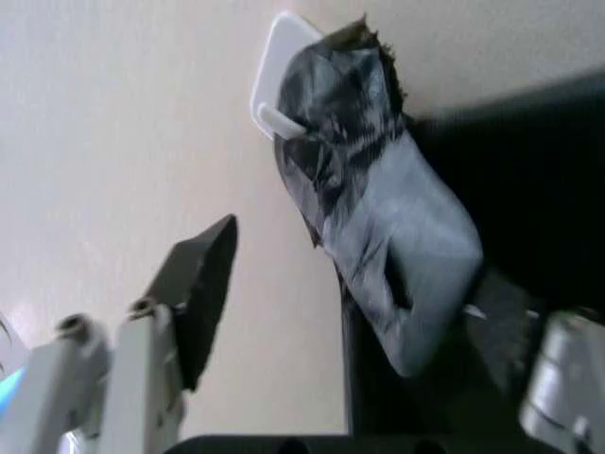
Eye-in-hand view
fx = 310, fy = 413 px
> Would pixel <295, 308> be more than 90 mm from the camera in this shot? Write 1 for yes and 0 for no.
1
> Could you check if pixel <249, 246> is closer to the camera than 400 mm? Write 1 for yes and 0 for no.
1
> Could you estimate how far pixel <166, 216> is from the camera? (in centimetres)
26.0
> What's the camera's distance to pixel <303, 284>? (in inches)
8.1
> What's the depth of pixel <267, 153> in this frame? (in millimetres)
191
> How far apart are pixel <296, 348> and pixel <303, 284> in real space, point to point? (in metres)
0.044
